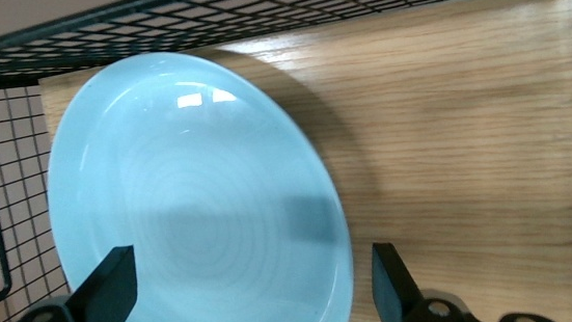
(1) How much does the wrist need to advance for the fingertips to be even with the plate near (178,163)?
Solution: 0.052 m
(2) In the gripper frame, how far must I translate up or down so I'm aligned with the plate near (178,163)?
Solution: up: 0.023 m
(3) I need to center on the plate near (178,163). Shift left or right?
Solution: left
